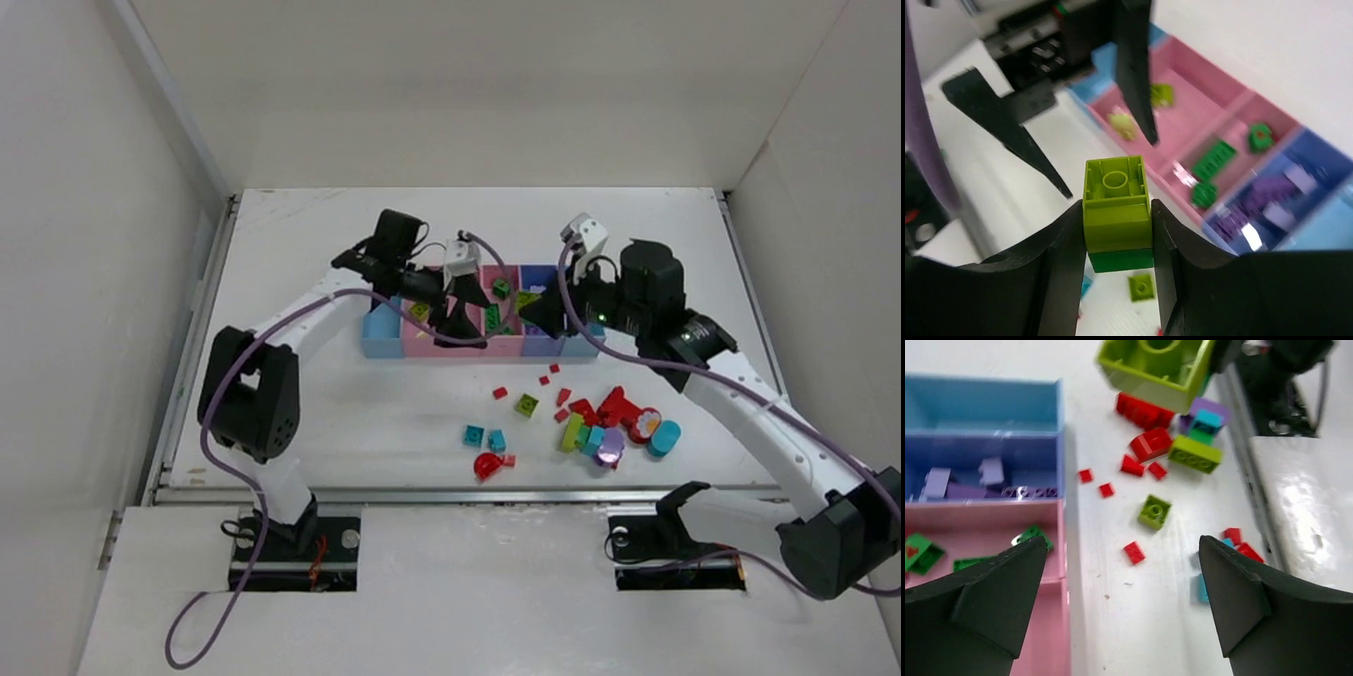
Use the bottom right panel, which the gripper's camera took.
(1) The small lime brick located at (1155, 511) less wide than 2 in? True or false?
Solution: true
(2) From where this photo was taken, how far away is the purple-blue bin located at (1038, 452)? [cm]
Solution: 30.5 cm
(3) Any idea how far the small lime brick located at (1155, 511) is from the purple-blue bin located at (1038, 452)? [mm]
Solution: 152 mm
